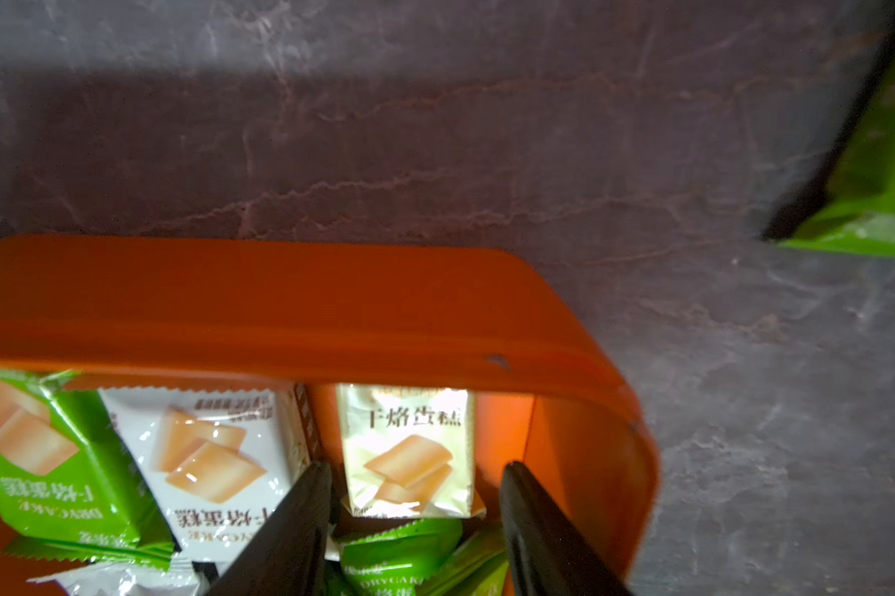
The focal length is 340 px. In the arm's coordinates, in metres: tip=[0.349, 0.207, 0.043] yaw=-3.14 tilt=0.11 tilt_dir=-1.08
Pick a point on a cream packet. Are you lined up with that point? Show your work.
Cream packet: at (408, 450)
Spot straight below the gripper: (415, 445)
Gap right in the image ~ -0.002 m
Gap up in the image ~ -0.002 m
Image right, in the arm's axes = (cos(yaw), sin(yaw)) = (cos(-3.14), sin(-3.14)) = (-1.000, -0.002)
Image up, in the arm's axes = (-sin(yaw), cos(yaw)) = (0.002, -1.000)
Move = gap right * image right + gap up * image up = -0.002 * (-1.000, -0.002) + (-0.002) * (0.002, -1.000) = (0.002, 0.002) m
New position = tip + move = (0.349, 0.207) + (0.002, 0.002) = (0.351, 0.209) m
Distance to move = sqrt(0.002**2 + 0.002**2) = 0.003 m
Lined up (within 0.02 m)? 0.003 < 0.02, so yes
